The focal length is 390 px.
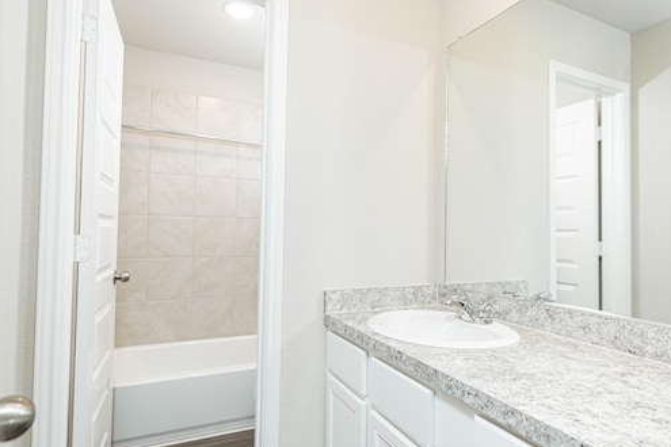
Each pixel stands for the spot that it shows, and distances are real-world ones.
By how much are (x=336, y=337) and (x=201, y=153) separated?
203cm

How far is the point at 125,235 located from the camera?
2.70m

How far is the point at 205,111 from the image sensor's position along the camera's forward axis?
295 centimetres

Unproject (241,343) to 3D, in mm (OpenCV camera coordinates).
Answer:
(-705, 912, 2949)

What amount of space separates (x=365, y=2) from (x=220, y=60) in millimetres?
1652

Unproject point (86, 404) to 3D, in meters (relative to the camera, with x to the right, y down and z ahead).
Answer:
(-0.88, 0.64, 1.39)

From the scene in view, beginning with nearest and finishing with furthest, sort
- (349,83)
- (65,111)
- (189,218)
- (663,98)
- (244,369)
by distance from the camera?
(663,98), (65,111), (349,83), (244,369), (189,218)

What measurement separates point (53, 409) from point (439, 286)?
4.86ft

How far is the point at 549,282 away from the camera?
133 centimetres

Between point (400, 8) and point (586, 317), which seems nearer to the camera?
point (586, 317)

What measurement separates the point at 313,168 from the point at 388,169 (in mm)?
349

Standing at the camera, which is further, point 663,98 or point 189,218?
point 189,218

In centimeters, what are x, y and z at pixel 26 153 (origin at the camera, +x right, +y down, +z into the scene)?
(-93, -21, 120)

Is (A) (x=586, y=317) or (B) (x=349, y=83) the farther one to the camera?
(B) (x=349, y=83)

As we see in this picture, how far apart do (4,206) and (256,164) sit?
235 centimetres

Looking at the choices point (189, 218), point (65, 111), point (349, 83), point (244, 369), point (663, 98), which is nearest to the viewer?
point (663, 98)

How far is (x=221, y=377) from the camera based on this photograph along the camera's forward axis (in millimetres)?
2264

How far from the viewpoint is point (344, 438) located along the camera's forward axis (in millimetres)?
1364

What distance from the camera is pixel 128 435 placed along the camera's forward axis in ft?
6.76

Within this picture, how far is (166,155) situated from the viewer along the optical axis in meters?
2.83

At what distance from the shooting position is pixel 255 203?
3.14m

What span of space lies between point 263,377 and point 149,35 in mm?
2342

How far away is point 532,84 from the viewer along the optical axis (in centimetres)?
146
